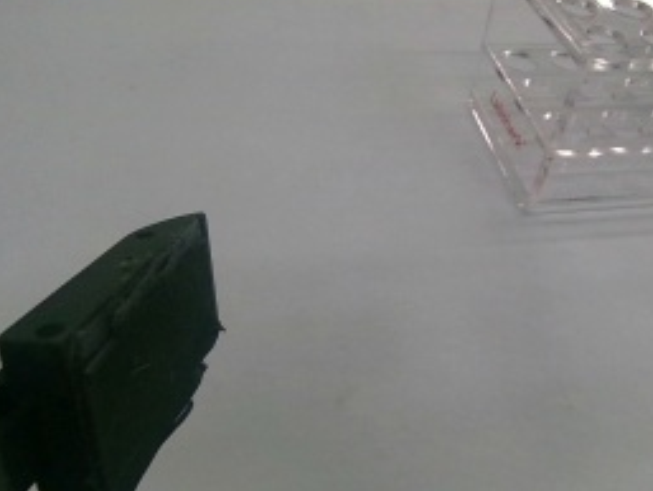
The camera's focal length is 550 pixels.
(1) Please tell me the depth of the point at (19,314) as seen from the camera.
Solution: 18.5 cm.
(2) Estimate the camera's range to the point at (372,143).
Solution: 24.8 cm.
(3) How far does the point at (19,314) sit from the point at (204,110)?
Solution: 11.8 cm.
(4) Estimate depth: the point at (24,153).
Solution: 23.7 cm.
